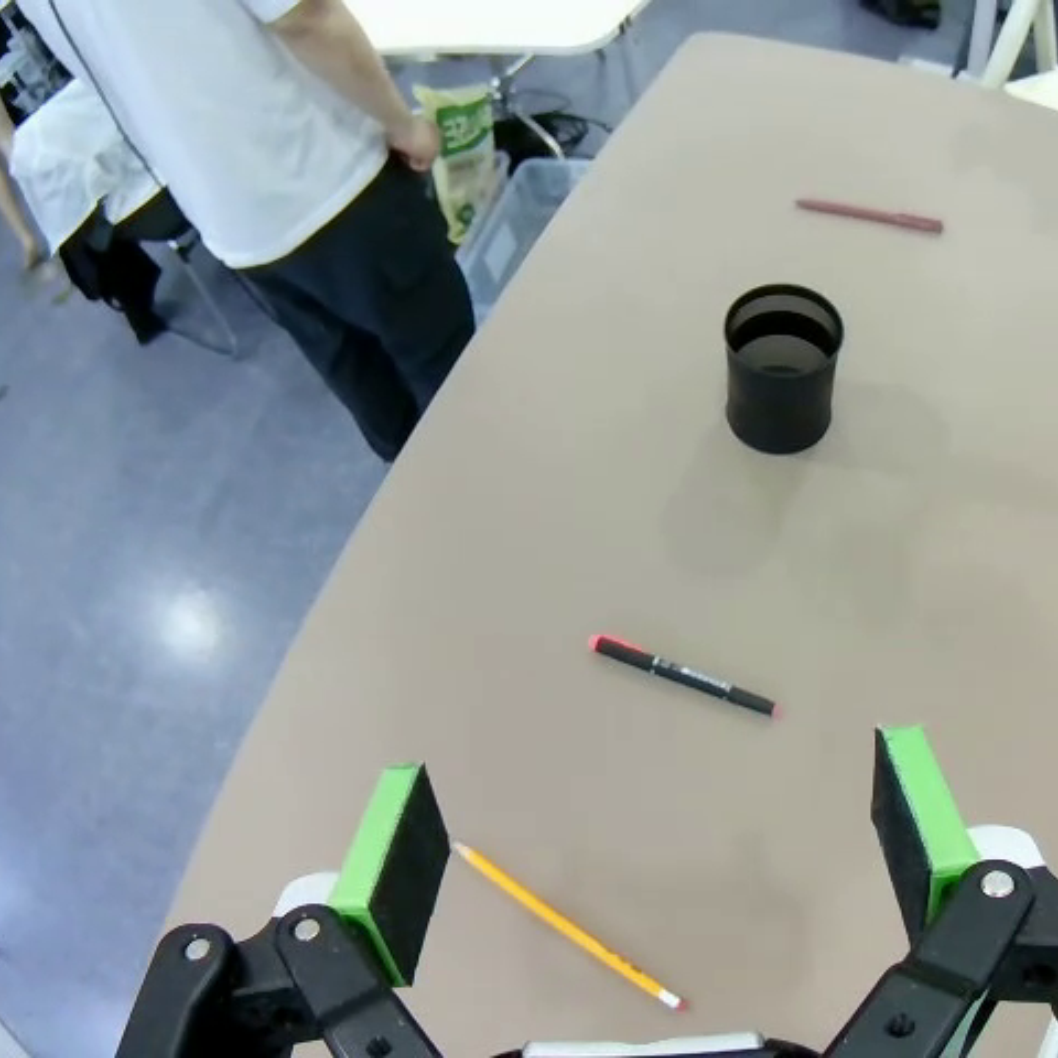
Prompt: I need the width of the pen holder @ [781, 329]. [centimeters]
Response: Maybe 7.2 cm.

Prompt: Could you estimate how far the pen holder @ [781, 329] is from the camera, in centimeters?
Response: About 57.0 cm.

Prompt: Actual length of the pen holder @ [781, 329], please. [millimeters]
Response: Somewhere around 125 mm.

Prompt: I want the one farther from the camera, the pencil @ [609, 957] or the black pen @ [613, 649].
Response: the black pen

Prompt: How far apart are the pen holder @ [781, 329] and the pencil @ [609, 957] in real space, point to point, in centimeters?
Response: About 45.0 cm, straight-line.

